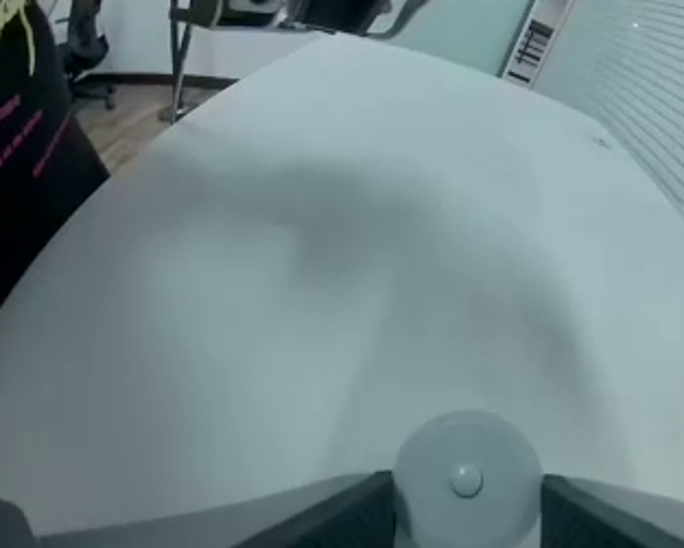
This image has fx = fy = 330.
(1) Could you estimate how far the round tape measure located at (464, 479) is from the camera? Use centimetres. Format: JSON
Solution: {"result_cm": 8.2}
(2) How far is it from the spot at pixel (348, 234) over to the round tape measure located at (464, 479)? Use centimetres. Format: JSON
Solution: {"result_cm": 14.1}
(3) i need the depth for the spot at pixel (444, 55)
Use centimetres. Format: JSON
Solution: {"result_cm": 187.4}
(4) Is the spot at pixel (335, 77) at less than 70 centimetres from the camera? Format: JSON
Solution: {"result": true}
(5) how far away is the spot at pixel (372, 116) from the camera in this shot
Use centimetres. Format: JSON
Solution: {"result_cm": 32.1}
